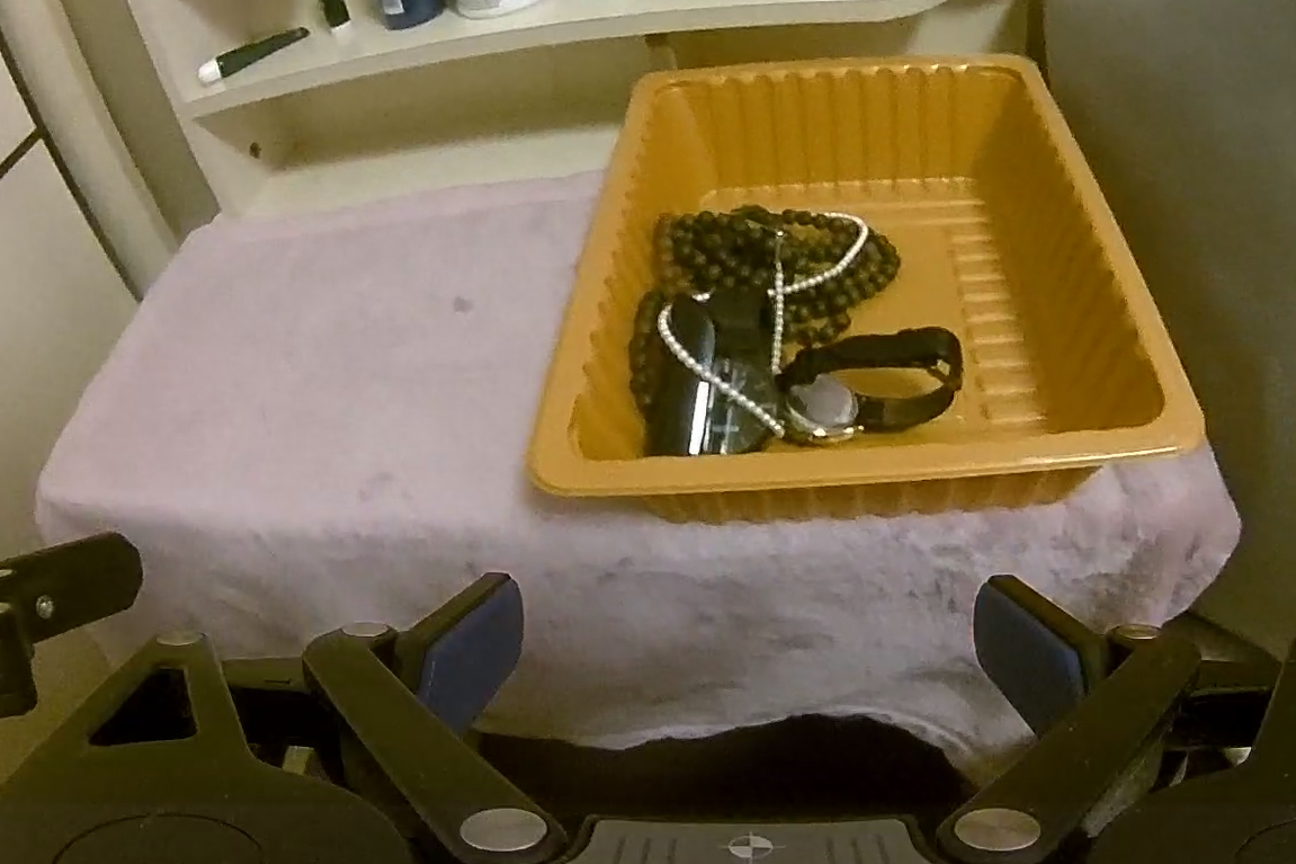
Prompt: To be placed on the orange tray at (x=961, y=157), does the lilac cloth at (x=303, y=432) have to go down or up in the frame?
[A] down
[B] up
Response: B

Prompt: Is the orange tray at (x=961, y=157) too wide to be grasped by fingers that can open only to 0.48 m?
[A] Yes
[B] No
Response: B

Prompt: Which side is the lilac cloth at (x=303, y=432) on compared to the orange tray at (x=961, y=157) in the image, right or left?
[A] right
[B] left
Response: B

